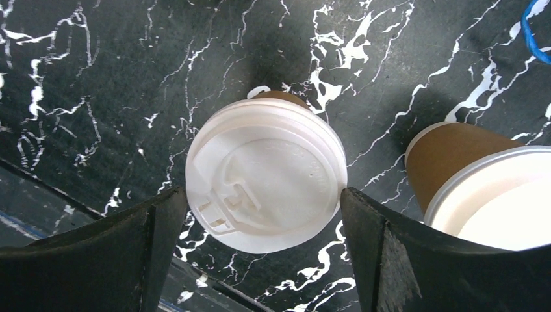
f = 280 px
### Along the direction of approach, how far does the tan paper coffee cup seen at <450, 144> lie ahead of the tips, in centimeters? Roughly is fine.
4cm.

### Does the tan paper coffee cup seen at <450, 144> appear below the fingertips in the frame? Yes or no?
No.

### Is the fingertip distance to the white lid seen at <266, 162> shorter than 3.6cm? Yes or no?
Yes.

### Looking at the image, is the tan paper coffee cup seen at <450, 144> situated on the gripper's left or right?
Right.

